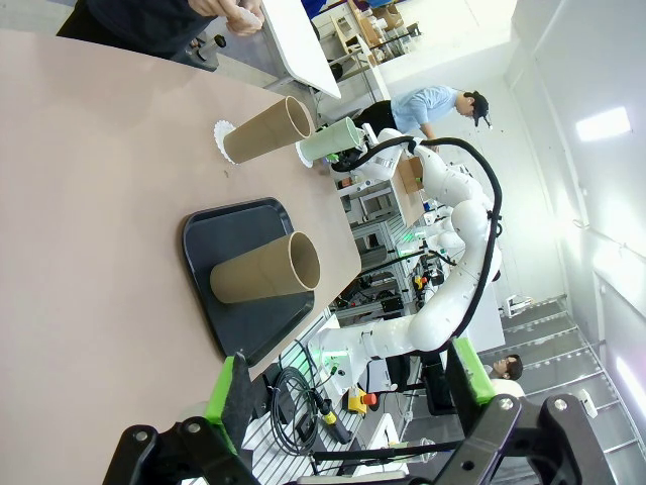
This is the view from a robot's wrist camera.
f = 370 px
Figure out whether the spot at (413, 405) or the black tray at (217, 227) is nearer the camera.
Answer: the black tray at (217, 227)
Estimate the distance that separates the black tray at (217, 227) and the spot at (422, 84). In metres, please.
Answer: 3.877 metres
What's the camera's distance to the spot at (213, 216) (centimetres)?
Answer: 60.6 centimetres
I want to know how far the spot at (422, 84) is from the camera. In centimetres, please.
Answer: 377.6 centimetres
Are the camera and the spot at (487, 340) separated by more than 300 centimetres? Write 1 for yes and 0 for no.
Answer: 0
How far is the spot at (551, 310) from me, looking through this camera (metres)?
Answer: 5.168 metres
